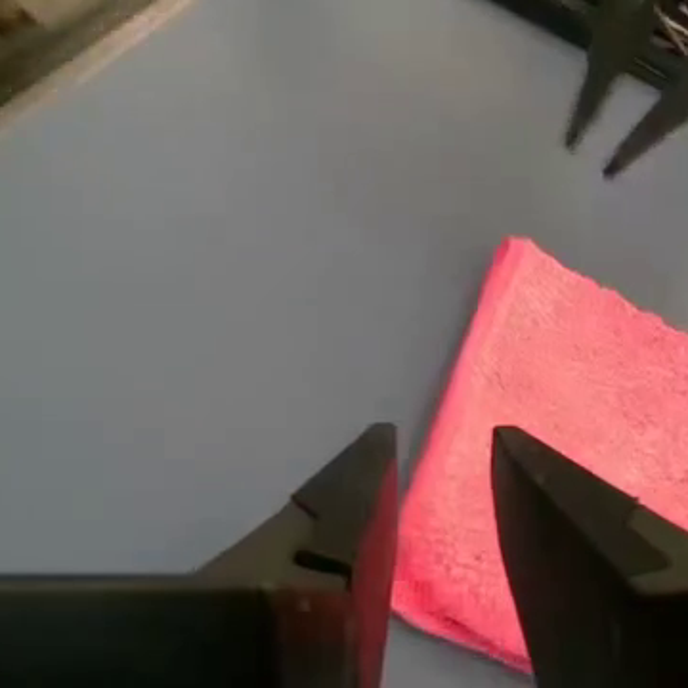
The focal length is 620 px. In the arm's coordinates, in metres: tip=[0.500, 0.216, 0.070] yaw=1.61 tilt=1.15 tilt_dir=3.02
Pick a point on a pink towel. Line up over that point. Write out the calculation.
Pink towel: pixel (687, 429)
Going straight down, the gripper lands at: (345, 585)
Gap right in the picture ~ 0.131 m
Gap up in the picture ~ 0.077 m
Picture right, in the arm's axes = (cos(yaw), sin(yaw)) = (cos(1.61), sin(1.61)) = (-0.039, 0.999)
Picture up, in the arm's axes = (-sin(yaw), cos(yaw)) = (-0.999, -0.039)
Move = gap right * picture right + gap up * picture up = 0.131 * (-0.039, 0.999) + 0.077 * (-0.999, -0.039) = (-0.082, 0.128) m
Goal = tip + move = (0.500, 0.216) + (-0.082, 0.128) = (0.418, 0.344) m
Length of the move = sqrt((-0.082)**2 + 0.128**2) = 0.152 m
Lined up already (within 0.02 m)? 0.152 >= 0.02, so no
